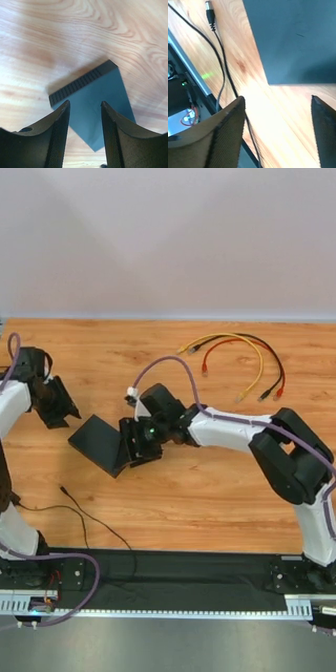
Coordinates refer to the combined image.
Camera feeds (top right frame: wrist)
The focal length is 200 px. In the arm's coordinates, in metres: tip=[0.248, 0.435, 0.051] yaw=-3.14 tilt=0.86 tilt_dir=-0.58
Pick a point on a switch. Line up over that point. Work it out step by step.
Switch: at (319, 17)
Spot straight below the gripper: (308, 84)
Error right in the image ≈ 0.023 m
Error up in the image ≈ 0.062 m
Image right, in the arm's axes = (cos(yaw), sin(yaw)) = (cos(-3.14), sin(-3.14)) = (-1.000, -0.002)
Image up, in the arm's axes = (-sin(yaw), cos(yaw)) = (0.002, -1.000)
Move = error right * image right + error up * image up = 0.023 * (-1.000, -0.002) + 0.062 * (0.002, -1.000) = (-0.023, -0.062) m
Target = tip + move = (0.248, 0.435) + (-0.023, -0.062) = (0.225, 0.373) m
Distance to move = sqrt((-0.023)^2 + (-0.062)^2) = 0.066 m
Already lined up (within 0.02 m)? 0.066 >= 0.02, so no
